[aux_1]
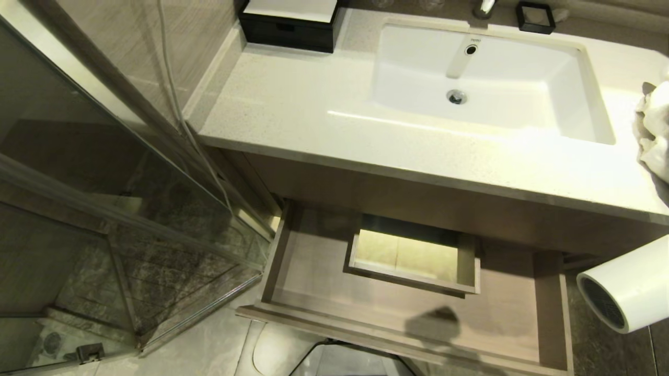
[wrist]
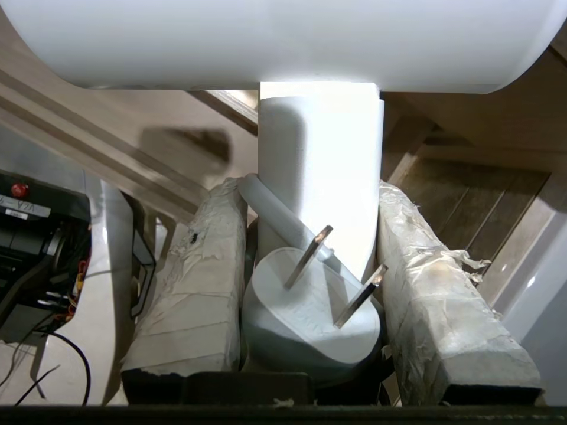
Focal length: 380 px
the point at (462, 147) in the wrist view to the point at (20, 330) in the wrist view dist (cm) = 101.9
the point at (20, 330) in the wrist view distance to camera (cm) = 86.2
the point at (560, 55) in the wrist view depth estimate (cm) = 30.0
